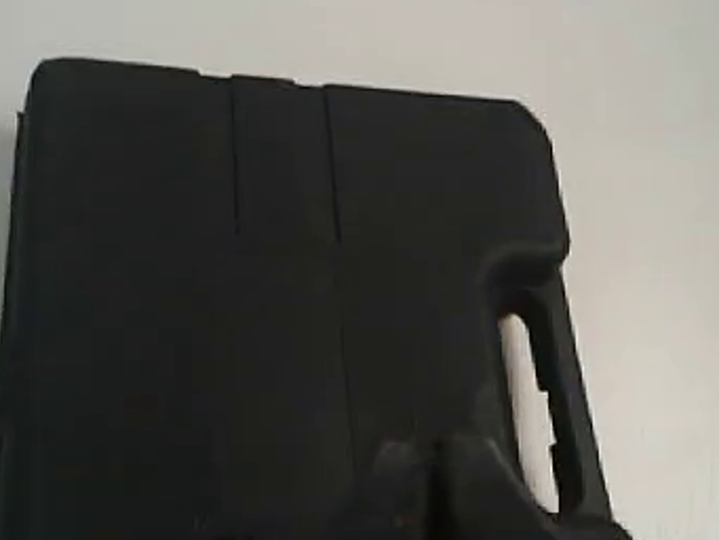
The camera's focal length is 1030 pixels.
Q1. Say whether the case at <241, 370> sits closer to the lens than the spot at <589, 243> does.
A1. yep

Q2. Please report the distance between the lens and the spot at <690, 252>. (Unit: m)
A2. 0.504

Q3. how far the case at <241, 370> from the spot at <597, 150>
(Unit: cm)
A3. 25.5

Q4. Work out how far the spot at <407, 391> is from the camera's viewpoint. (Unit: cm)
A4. 36.9

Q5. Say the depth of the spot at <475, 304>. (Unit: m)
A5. 0.395

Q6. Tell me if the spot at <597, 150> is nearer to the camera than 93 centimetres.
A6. yep

